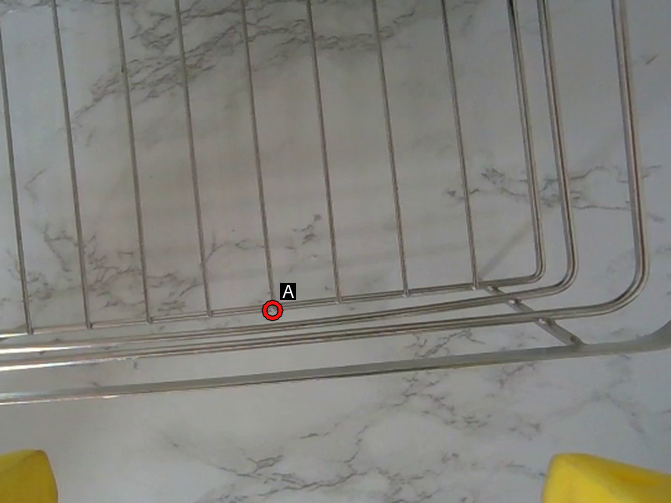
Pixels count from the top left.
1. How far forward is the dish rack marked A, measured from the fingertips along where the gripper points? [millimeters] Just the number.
153
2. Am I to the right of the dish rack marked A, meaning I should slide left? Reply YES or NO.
YES
